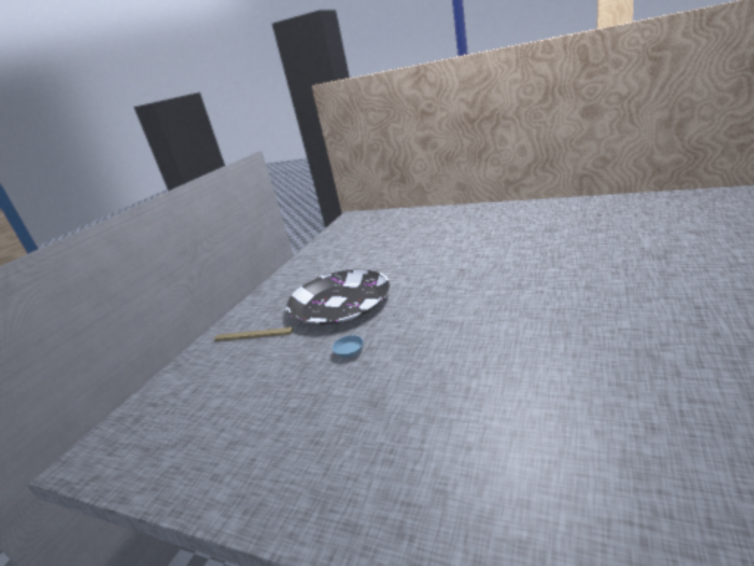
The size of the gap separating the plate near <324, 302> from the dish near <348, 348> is 4 cm.
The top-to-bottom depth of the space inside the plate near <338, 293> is 2 cm.
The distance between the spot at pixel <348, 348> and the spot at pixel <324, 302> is 19 cm.
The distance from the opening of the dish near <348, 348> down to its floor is 1 cm.
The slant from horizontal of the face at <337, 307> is 0 degrees.
